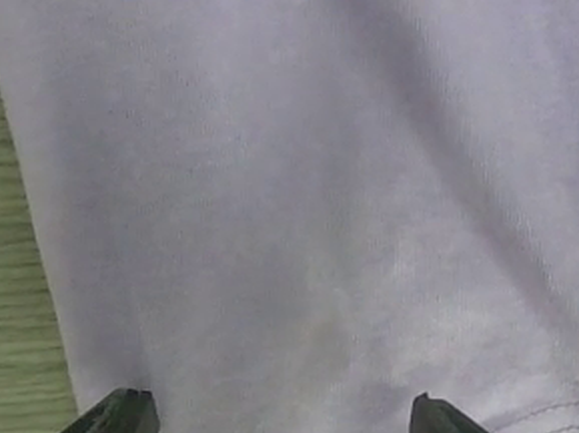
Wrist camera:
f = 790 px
the lavender t-shirt at (417, 199) camera distance (m)	0.17
viewer distance to pixel (29, 187) (m)	0.15
pixel (77, 263) depth value (m)	0.15
nearer the camera, pixel (485, 377) or pixel (69, 197)	pixel (69, 197)
depth at pixel (73, 279) (m)	0.15
pixel (381, 201) z distance from camera (m)	0.17
3D distance between the lavender t-shirt at (417, 199) and pixel (29, 187) (m)	0.08
distance from pixel (73, 279) to pixel (381, 201) (m)	0.06
